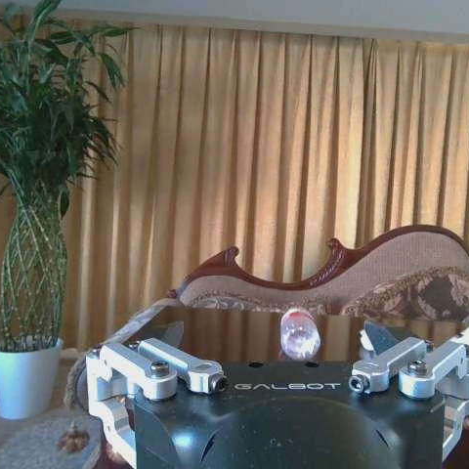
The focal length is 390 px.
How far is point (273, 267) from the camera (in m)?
2.670
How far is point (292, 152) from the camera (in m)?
2.649
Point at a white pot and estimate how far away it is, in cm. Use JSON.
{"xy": [24, 375], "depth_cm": 189.1}
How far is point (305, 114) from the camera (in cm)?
265.8
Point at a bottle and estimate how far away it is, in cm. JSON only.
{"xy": [300, 341], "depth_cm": 61.9}
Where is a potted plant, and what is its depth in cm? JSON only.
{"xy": [40, 132], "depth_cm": 186.8}
